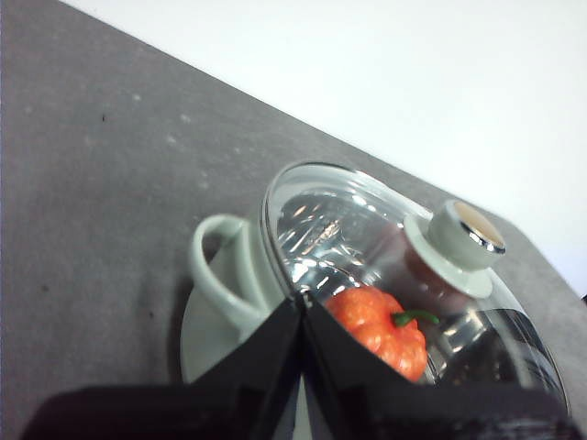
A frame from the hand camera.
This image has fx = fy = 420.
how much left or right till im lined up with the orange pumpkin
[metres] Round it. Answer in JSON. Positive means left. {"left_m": -0.05}
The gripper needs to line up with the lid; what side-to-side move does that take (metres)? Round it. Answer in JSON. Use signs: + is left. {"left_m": -0.06}
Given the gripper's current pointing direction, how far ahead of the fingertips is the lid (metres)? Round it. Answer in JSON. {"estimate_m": 0.24}
